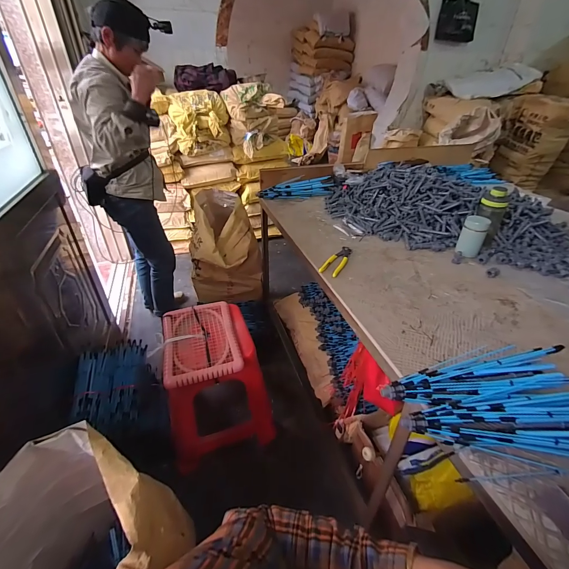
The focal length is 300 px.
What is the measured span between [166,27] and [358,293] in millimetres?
1249

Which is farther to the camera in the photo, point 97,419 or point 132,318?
point 132,318

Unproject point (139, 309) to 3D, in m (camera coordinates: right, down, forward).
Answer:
(-0.891, 0.141, 1.826)

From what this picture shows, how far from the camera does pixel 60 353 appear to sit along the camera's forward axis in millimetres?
1010

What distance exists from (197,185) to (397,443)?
2.008 m

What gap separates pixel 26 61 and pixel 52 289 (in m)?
1.347

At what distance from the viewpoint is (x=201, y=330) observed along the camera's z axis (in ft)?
3.427

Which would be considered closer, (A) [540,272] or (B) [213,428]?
(A) [540,272]

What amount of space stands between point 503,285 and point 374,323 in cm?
40.9

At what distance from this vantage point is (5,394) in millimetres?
726

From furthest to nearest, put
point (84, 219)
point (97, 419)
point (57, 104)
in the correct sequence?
point (84, 219)
point (57, 104)
point (97, 419)

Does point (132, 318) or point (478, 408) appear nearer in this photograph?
point (478, 408)

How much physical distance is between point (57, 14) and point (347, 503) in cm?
246.9

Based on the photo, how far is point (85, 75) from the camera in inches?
40.63

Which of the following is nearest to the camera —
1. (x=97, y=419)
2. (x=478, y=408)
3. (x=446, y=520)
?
(x=478, y=408)

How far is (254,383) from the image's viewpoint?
1.021m

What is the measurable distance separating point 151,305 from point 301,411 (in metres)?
1.041

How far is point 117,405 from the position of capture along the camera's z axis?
106.4 centimetres

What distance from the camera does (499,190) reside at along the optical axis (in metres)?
0.883

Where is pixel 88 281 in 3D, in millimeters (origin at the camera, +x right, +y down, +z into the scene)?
(-922, -19, 1389)

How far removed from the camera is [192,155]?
200.3 centimetres

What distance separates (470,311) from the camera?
0.731m

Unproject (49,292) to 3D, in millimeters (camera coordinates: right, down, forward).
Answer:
(-830, 22, 1042)
